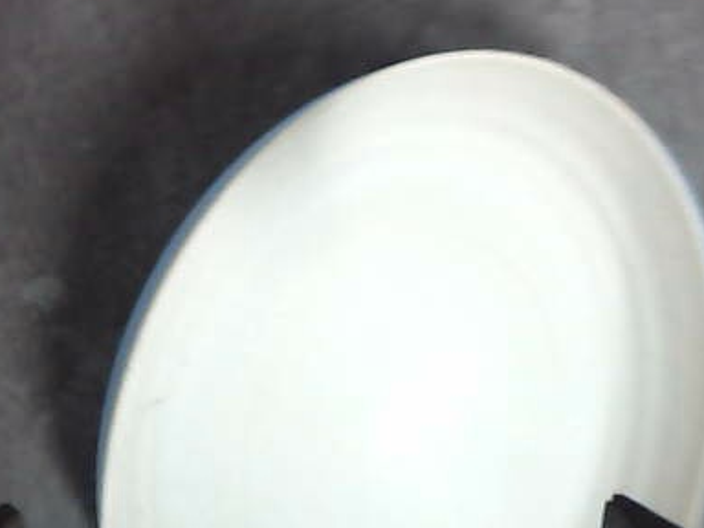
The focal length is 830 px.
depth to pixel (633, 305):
26 centimetres
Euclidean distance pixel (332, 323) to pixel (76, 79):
9 centimetres
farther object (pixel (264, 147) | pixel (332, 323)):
pixel (332, 323)
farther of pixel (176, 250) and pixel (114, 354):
pixel (114, 354)
